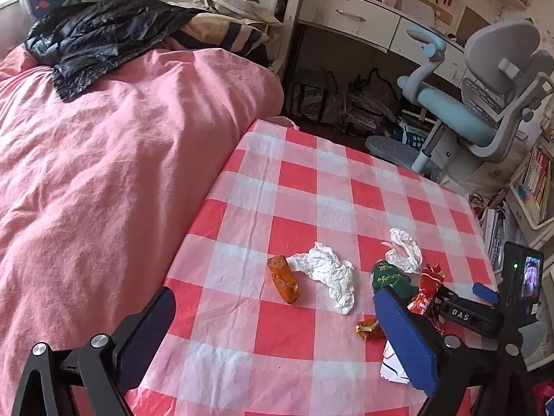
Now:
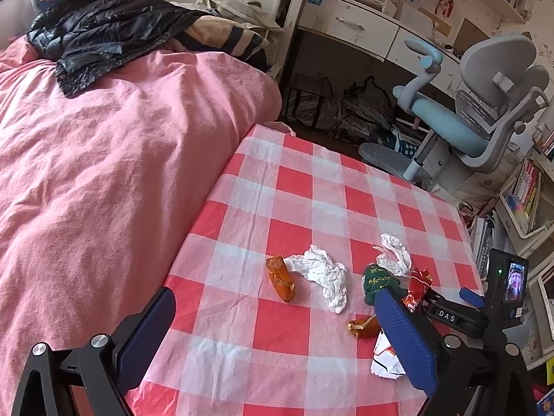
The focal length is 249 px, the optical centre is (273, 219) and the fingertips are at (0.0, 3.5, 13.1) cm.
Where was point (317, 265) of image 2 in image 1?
[323, 264]
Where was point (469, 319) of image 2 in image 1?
[483, 318]
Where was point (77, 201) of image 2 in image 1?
[71, 205]
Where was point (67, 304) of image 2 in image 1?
[62, 310]
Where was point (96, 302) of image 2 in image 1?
[90, 308]
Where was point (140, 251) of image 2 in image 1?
[135, 254]
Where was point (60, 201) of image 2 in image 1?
[55, 206]
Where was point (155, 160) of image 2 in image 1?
[151, 160]
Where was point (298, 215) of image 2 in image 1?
[303, 211]
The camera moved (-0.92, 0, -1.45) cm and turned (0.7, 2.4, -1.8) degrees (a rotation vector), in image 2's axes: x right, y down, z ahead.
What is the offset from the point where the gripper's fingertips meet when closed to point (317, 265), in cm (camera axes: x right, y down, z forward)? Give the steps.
In image 1: (323, 264)
Lens distortion: small
Corrected for the turn = (323, 264) rotated by (-0.7, -2.4, 1.8) degrees = (311, 268)
Parallax in x = 311 - 317 = -6 px, too small to triangulate
Depth by eye: about 27.6 cm
Right of the camera: about 5.0 cm
Down from the camera: about 5.3 cm
From the fingertips = (right, down, depth) - fingertips = (5.0, 5.3, 27.6) - (0.0, 3.5, 13.1) = (5.0, 1.8, 14.5) cm
Would the fingertips close on that exact spot? no
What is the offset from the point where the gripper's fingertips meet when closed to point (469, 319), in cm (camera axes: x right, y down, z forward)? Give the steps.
In image 1: (483, 318)
Lens distortion: too large to triangulate
Depth by eye: about 19.3 cm
Right of the camera: about 21.4 cm
Down from the camera: about 11.0 cm
From the fingertips = (right, down, depth) - fingertips = (21.4, 11.0, 19.3) - (0.0, 3.5, 13.1) = (21.4, 7.5, 6.2) cm
Would the fingertips close on that exact spot? no
